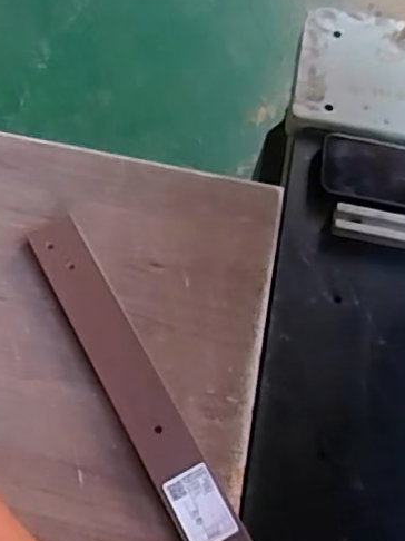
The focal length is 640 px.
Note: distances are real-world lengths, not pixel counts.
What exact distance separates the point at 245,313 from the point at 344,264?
4.55 inches

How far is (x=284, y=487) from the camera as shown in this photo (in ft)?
1.877

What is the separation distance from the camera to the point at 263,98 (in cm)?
168.5

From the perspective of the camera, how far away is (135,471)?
56.0 centimetres

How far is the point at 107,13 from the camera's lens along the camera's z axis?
1768mm

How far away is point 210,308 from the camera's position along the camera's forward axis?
2.057ft

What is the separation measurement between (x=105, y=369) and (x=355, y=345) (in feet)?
0.785

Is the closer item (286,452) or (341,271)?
(286,452)

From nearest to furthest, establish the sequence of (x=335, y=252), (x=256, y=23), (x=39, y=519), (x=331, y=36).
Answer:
(x=39, y=519) → (x=335, y=252) → (x=331, y=36) → (x=256, y=23)

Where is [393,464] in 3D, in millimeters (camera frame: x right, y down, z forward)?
(168, 172, 586)

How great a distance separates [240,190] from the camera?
677 millimetres

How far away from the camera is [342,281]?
0.649 m

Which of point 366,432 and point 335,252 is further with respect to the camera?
point 335,252

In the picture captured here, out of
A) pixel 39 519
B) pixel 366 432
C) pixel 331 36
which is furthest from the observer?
pixel 331 36

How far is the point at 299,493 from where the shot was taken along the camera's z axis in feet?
1.874

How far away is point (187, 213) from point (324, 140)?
0.173m

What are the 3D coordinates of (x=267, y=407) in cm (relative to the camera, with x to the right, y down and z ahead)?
(5.8, 12.5, 59.3)

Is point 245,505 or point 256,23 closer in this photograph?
point 245,505

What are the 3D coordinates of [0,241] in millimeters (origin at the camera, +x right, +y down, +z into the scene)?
(-202, -30, 628)

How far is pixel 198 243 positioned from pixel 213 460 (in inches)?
8.28

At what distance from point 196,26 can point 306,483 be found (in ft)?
4.941

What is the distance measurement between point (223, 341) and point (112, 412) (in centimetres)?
12.3

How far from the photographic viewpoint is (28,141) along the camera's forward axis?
681 mm
